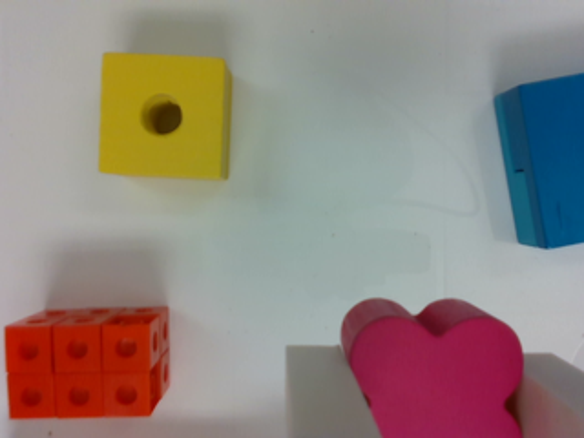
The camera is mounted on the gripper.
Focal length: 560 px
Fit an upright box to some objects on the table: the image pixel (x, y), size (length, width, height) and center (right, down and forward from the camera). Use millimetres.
1. red cube block: [28, 342], [21, 18, 37], [-106, 50, 244] mm
2. red cube block: [77, 340], [20, 19, 37], [-86, 50, 245] mm
3. yellow block with hole: [161, 115], [52, 49, 30], [-53, -43, 245] mm

